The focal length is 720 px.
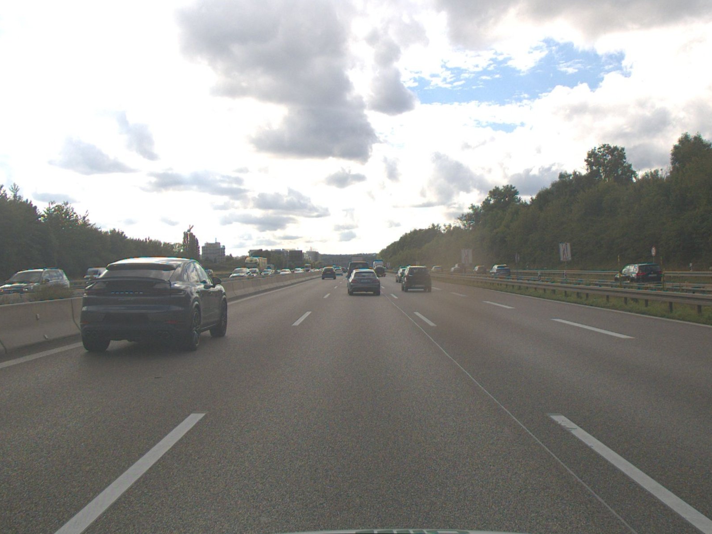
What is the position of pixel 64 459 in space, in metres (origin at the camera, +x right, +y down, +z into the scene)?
(-2.30, 1.45, 5.75)

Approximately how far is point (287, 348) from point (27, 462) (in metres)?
7.79

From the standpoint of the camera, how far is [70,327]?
1044 centimetres

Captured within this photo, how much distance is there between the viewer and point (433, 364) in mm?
11070

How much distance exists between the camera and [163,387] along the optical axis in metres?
9.25

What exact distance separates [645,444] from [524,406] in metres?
1.79

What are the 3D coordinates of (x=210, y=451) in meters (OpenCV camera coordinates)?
(-1.20, 1.46, 5.99)

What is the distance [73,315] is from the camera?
10816 millimetres

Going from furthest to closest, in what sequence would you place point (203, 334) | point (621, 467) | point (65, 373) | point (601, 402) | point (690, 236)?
1. point (690, 236)
2. point (203, 334)
3. point (65, 373)
4. point (601, 402)
5. point (621, 467)

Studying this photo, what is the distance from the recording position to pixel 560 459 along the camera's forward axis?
5.61 m

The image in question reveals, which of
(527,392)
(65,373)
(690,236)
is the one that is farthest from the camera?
(690,236)

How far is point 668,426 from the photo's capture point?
264 inches

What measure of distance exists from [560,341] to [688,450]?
8385 millimetres

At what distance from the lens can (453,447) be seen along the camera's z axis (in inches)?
238

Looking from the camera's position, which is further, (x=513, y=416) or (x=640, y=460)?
(x=513, y=416)

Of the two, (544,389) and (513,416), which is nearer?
(513,416)

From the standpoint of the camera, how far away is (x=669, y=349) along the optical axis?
1262 cm

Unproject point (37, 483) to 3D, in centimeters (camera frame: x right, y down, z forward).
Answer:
(-225, 146, 516)

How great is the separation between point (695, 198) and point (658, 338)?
5013cm

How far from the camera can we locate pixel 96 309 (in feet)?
34.8

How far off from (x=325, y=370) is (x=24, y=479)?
18.0ft

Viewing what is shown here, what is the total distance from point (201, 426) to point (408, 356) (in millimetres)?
5369

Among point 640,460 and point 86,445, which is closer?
point 640,460
